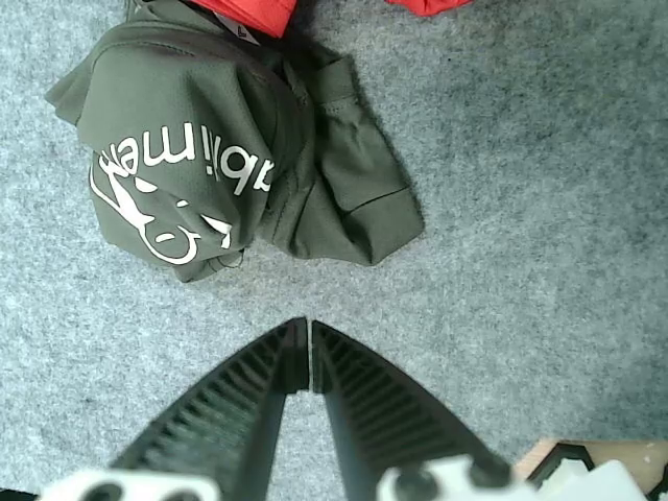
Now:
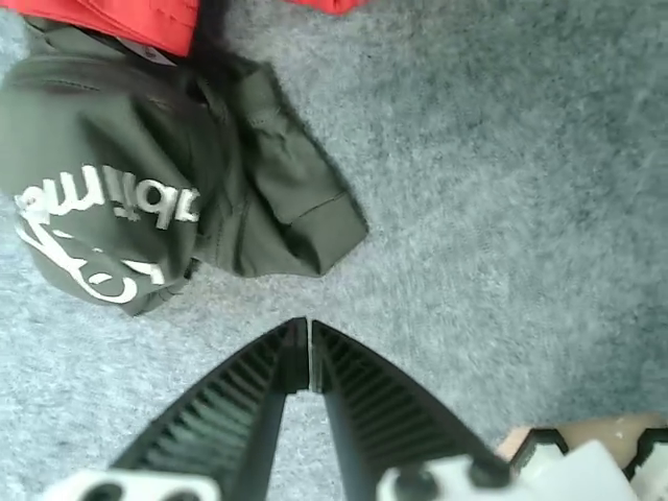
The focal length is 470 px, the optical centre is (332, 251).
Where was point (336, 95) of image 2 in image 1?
[412, 93]
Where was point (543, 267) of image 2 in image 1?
[593, 283]
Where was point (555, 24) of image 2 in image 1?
[637, 49]
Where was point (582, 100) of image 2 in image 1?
[654, 125]
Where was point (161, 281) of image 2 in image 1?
[227, 245]
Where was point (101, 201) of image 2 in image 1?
[193, 158]
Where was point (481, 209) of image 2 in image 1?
[539, 219]
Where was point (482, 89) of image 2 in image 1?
[555, 102]
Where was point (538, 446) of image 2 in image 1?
[563, 460]
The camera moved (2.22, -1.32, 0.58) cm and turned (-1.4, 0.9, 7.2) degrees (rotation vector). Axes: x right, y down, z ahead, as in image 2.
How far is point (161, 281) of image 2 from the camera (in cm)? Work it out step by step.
Same point in image 1: (227, 245)
Lens distortion: small
Corrected for the turn = (227, 245) rotated by (1.4, -0.9, -7.2) degrees = (219, 247)
Shift in x = 219 - 161 = 58 px
Pixels from centre = 219 - 332 = -113 px
Depth = (focal length * move right - pixels from centre * move ahead) / shift = (470 * 2.22 - (-113) * 0.58) / 58 = (1043.4 - (-65.54)) / 58 = 1108.94 / 58 = 19.1 cm
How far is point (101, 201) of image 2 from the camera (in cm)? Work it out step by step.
Same point in image 1: (193, 158)
Lens distortion: small
Corrected for the turn = (193, 158) rotated by (1.4, -0.9, -7.2) degrees = (173, 164)
Shift in x = 173 - 101 = 72 px
Pixels from centre = 173 - 332 = -159 px
Depth = (focal length * move right - pixels from centre * move ahead) / shift = (470 * 2.22 - (-159) * 0.58) / 72 = (1043.4 - (-92.22)) / 72 = 1135.62 / 72 = 15.8 cm
